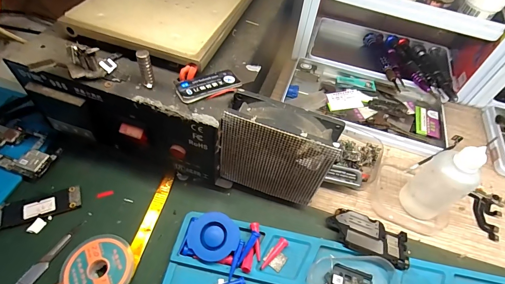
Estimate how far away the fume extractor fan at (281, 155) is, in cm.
22.5
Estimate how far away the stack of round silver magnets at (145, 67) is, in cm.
18.8
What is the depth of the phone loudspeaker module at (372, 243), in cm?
23.3
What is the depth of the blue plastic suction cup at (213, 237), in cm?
21.6
